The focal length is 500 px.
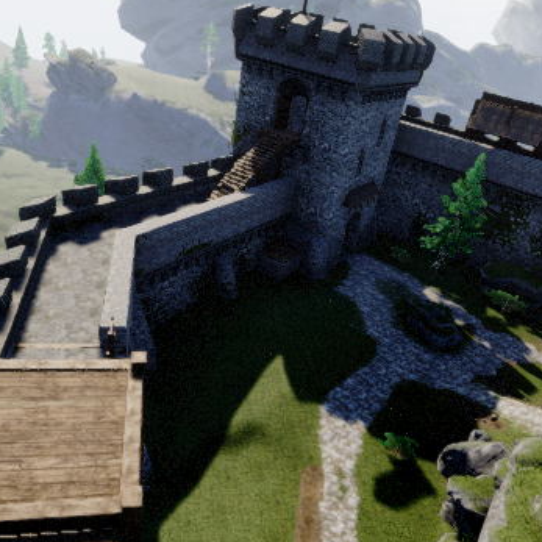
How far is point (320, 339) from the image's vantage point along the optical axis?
31.9 meters

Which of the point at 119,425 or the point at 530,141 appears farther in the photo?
the point at 530,141

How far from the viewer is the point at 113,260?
23.4 m

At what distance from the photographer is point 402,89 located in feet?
132

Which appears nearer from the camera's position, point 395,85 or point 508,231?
point 395,85

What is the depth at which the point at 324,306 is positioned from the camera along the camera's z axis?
35.6m

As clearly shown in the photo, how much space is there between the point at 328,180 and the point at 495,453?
73.5ft

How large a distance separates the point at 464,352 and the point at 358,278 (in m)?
10.7

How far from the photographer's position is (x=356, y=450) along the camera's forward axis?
945 inches

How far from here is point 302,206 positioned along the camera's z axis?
3947 centimetres

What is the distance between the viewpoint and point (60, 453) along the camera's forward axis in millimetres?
7232

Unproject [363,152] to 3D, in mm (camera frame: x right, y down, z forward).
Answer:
(7006, -8870, 38603)

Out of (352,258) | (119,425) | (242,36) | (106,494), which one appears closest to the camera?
(106,494)

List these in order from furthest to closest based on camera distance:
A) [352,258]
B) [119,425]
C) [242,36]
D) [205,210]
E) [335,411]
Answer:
[352,258], [242,36], [205,210], [335,411], [119,425]

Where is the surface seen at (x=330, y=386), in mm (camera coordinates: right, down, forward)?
(3388, 6629, 27972)

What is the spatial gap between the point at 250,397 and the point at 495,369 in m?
16.5

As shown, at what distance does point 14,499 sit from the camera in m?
6.49

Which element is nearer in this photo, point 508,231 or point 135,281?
point 135,281

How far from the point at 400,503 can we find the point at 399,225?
33.3 metres

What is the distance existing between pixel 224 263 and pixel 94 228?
353 inches

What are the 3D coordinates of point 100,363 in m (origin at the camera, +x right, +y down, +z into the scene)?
(-3.09, 1.70, 9.02)

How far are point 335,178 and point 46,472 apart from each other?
107 ft

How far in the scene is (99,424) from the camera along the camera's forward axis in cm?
783
